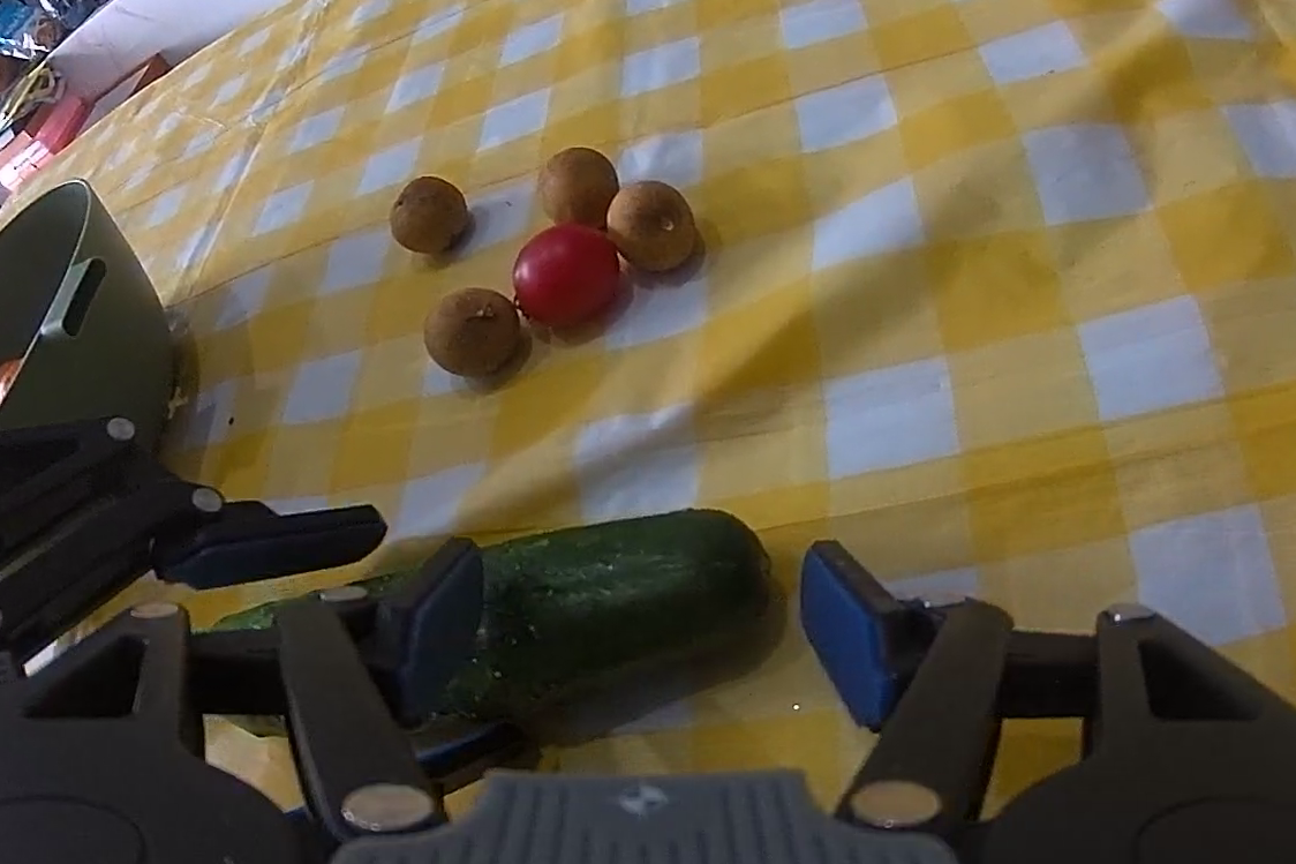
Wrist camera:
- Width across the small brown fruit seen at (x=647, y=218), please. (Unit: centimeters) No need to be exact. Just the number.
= 2
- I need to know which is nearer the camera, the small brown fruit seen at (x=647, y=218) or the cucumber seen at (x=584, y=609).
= cucumber
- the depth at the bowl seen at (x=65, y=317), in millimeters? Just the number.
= 239
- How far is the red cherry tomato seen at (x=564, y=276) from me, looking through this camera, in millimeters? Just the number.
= 242
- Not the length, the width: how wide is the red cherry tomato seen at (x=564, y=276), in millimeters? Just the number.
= 30
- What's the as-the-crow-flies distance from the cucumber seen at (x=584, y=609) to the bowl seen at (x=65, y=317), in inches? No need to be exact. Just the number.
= 8
